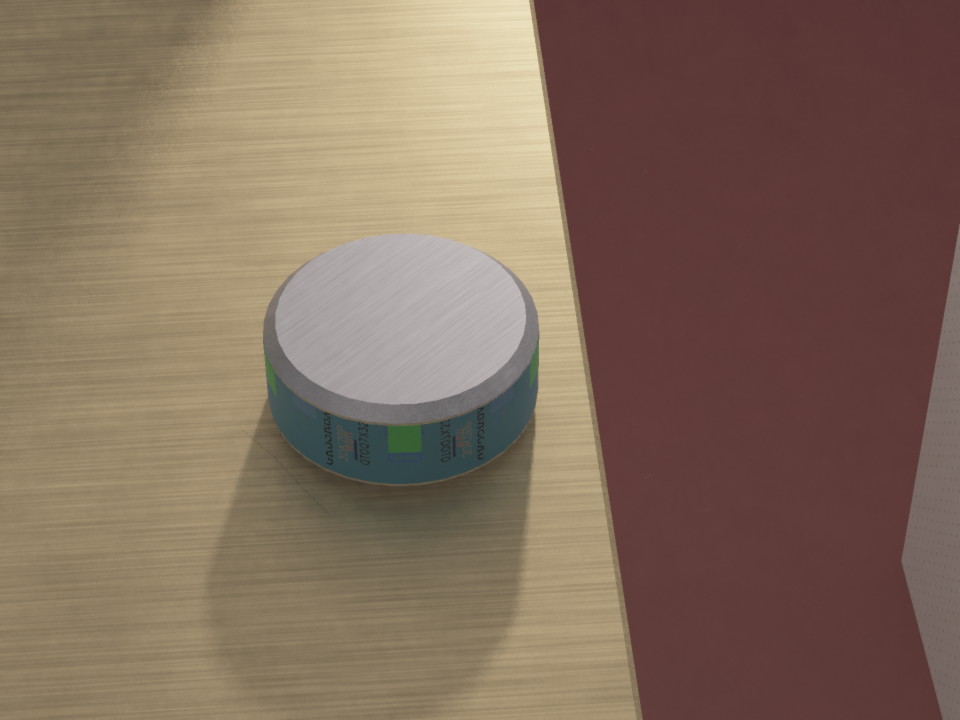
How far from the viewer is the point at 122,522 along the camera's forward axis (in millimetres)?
744

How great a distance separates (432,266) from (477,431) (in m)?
0.062

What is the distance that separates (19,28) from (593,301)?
1.141 metres

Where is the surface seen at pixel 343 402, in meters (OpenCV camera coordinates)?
(-0.040, 0.013, 0.733)

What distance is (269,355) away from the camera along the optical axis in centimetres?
75.0

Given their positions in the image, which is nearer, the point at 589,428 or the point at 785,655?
the point at 589,428

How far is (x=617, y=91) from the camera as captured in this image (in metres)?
2.232

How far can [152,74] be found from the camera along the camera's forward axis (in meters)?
0.903

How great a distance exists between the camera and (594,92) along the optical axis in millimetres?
2231

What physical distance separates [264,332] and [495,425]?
77mm

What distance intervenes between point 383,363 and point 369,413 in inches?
0.76

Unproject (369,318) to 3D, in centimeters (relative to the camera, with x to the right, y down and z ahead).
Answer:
(-3.4, -1.3, 75.7)

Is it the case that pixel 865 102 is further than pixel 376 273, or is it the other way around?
pixel 865 102

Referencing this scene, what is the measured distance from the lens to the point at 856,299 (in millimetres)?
2031

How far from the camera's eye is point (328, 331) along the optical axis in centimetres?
75.3

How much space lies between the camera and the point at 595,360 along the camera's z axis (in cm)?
198.0

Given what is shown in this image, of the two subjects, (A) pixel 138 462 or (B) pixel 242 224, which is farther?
(B) pixel 242 224
